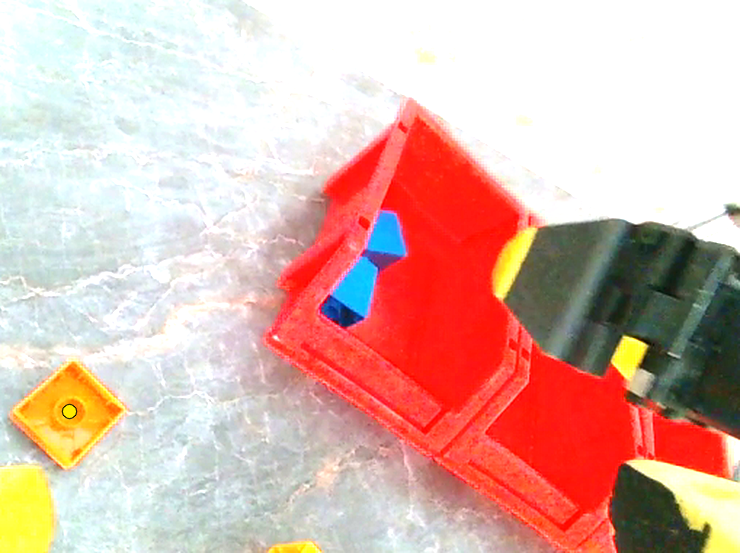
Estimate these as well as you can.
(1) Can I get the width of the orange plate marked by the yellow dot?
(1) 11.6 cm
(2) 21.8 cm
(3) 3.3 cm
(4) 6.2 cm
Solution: (3) 3.3 cm
